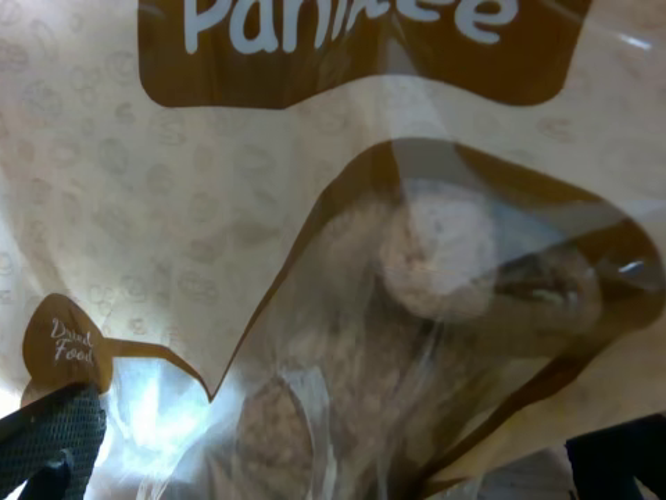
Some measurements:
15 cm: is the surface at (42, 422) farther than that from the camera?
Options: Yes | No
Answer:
No
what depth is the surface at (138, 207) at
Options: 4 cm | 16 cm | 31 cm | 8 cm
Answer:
8 cm
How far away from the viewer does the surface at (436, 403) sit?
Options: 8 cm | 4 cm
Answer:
8 cm
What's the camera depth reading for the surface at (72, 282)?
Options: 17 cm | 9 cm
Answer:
9 cm
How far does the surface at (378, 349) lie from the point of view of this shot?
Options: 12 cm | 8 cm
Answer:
8 cm
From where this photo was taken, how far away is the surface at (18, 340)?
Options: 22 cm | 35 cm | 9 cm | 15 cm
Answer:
9 cm
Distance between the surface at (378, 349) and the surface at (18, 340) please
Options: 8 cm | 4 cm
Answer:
8 cm
